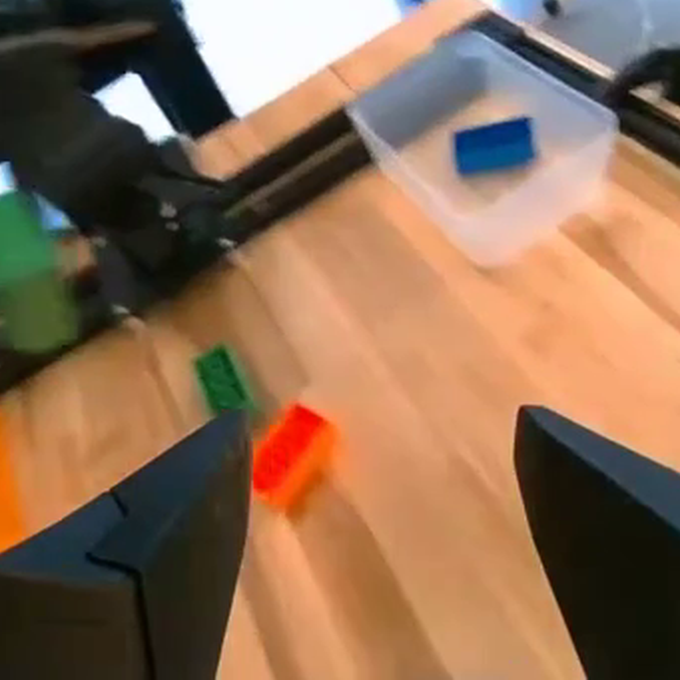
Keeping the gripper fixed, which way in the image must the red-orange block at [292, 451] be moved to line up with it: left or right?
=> Right.
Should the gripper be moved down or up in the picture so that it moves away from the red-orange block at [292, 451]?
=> Up.
